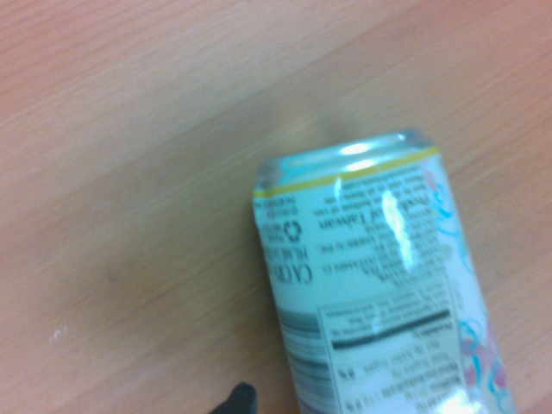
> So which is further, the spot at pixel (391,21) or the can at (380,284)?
the spot at pixel (391,21)
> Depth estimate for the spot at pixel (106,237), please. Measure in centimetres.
15.2 centimetres
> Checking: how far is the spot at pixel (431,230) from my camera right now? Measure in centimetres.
12.6 centimetres
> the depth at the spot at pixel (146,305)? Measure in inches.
6.1 inches
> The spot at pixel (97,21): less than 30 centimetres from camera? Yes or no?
yes
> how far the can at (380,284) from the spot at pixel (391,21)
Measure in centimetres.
9.1 centimetres
